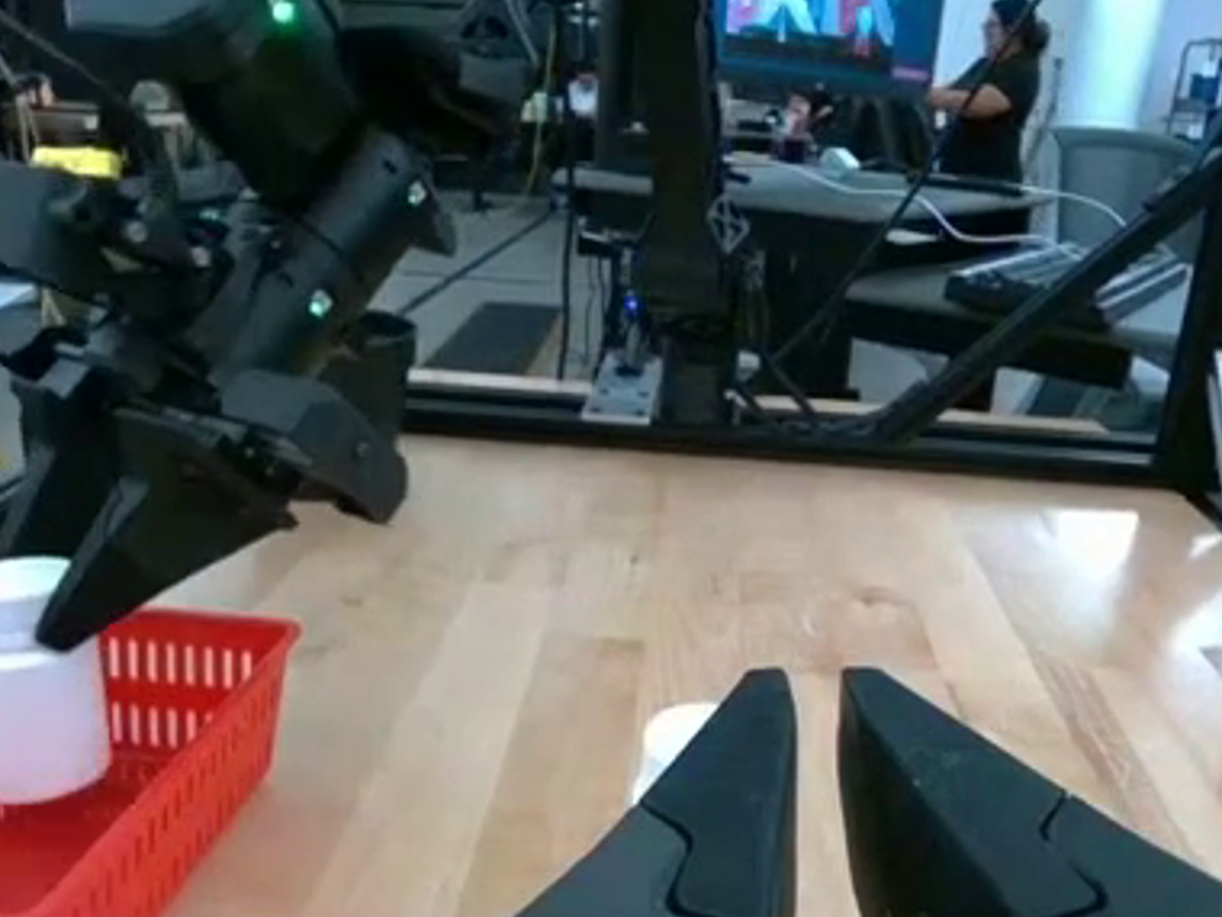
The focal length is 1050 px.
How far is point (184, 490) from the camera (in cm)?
32.2
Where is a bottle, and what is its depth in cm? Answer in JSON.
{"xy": [27, 686], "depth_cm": 30.7}
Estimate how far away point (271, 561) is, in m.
0.544
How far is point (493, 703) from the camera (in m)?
0.438
